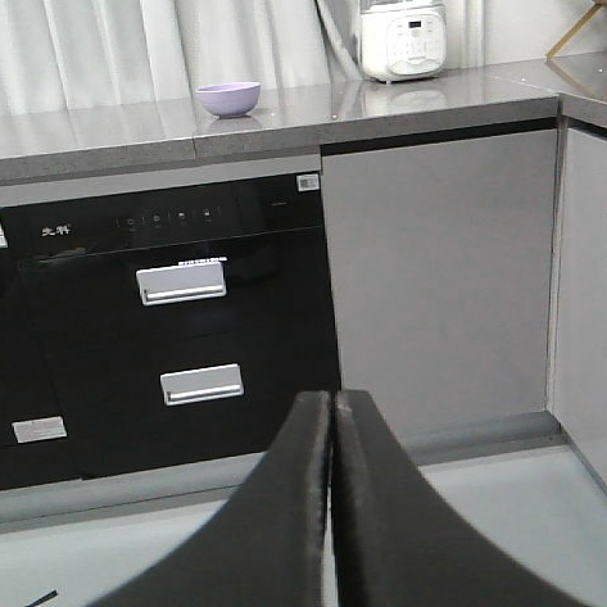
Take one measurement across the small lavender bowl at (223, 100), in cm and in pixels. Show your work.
Real size: about 11.5 cm
Edges: (201, 103), (258, 96)
Size in pixels = sqrt((258 - 201)^2 + (103 - 96)^2) = 57 px
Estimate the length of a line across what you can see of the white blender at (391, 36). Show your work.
Real size: about 20.0 cm
Edges: (361, 36), (445, 36)
Size in pixels = 445 - 361 = 84 px
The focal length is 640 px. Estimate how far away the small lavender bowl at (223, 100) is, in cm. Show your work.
Depth = focal length * real size / size in pixels = 640 * 11.5 / 57 = 129.1 cm
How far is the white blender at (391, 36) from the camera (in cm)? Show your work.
Depth = focal length * real size / size in pixels = 640 * 20.0 / 84 = 152.4 cm
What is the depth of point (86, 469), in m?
1.40
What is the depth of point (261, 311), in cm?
128.5
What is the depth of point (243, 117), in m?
1.32
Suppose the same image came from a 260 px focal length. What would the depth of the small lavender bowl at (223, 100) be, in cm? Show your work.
Depth = focal length * real size / size in pixels = 260 * 11.5 / 57 = 52.5 cm
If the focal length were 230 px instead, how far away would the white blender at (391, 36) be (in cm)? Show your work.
Depth = focal length * real size / size in pixels = 230 * 20.0 / 84 = 54.8 cm
